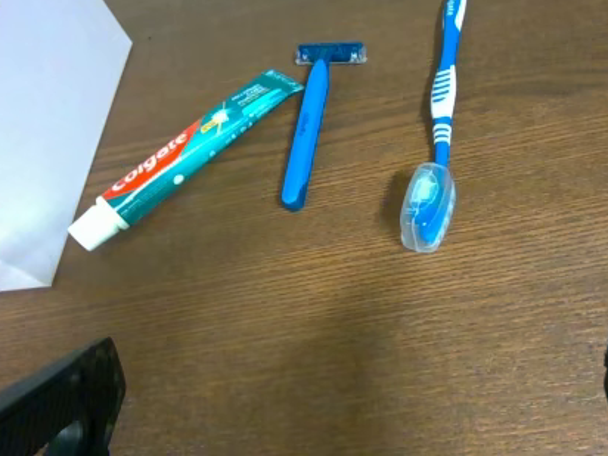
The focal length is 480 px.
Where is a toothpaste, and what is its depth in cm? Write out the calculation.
Location: (137, 192)
Edge pixels: (77, 241), (284, 75)
Size in the image = √((284 − 77)² + (241 − 75)²) = 265 px
Physical size ≈ 14.2 cm
Distance = focal length × physical size ÷ size in the image = 480 × 14.2 ÷ 265 = 25.7 cm
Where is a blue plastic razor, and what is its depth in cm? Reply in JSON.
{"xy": [318, 55], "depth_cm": 29.5}
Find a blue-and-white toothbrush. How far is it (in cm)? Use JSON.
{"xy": [425, 207], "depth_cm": 20.7}
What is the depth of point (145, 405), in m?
0.201
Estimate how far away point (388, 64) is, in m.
0.288
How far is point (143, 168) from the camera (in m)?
0.249
